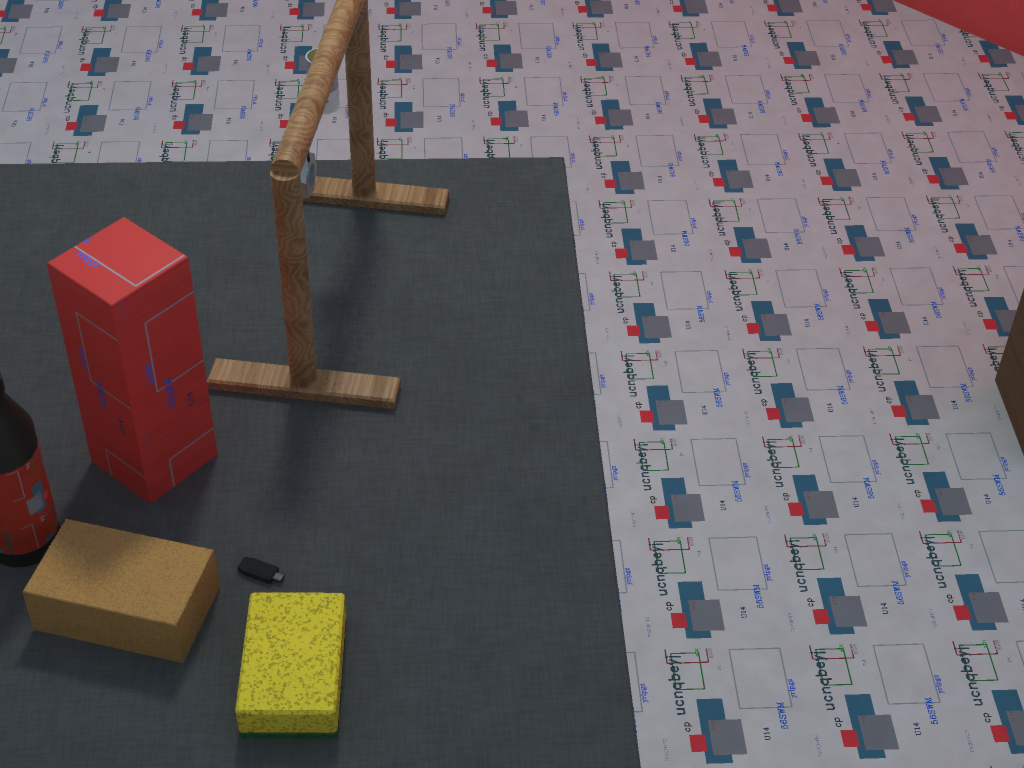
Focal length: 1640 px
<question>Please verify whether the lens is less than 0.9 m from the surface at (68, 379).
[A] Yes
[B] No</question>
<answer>B</answer>
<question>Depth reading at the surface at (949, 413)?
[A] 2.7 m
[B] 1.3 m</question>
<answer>A</answer>
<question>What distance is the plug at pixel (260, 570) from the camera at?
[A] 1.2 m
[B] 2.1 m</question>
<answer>A</answer>
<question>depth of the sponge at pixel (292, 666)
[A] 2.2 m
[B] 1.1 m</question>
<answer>B</answer>
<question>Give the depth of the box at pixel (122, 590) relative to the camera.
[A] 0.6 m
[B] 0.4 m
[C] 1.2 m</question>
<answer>C</answer>
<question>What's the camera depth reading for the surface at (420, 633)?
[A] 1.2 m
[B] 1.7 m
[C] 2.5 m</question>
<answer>A</answer>
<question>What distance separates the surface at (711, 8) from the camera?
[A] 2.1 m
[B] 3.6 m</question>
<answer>B</answer>
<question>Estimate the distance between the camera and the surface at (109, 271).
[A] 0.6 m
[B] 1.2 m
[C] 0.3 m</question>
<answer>B</answer>
